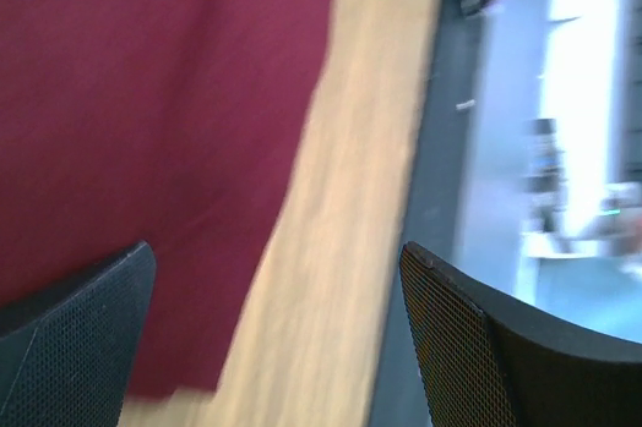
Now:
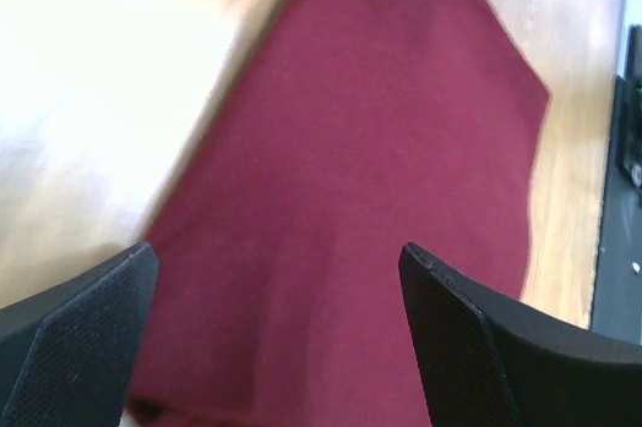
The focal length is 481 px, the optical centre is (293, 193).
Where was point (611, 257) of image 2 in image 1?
[439, 88]
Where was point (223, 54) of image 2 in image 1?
out of view
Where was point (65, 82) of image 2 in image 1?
out of view
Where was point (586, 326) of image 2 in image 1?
[406, 158]
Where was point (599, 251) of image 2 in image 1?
[426, 77]
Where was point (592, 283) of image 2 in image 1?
[416, 111]
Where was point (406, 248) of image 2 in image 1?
on the gripper
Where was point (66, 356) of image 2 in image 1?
on the gripper
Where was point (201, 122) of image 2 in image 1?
out of view
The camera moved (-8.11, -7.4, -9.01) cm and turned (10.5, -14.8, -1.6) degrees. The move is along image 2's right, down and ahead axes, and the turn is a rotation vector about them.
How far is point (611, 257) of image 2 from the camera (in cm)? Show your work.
Same point in image 1: (439, 88)
Lens distortion: small
With the camera's turn undone = (439, 88) rotated by (-10.5, 14.8, 1.6) degrees = (587, 177)
Disparity in y = 177 - 257 = -80 px
Pixels from centre = 177 - 193 = -16 px
Depth = (focal length * move down - pixels from centre * move ahead) / disparity = (481 * (-7.4) - (-16) * (-9.01)) / (-80) = (-3559.4 - 144.16) / (-80) = -3703.56 / (-80) = 46.3 cm
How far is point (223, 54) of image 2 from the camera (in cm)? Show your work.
Same point in image 1: out of view, so can't triangulate
Estimated depth ≈ 18.0 cm
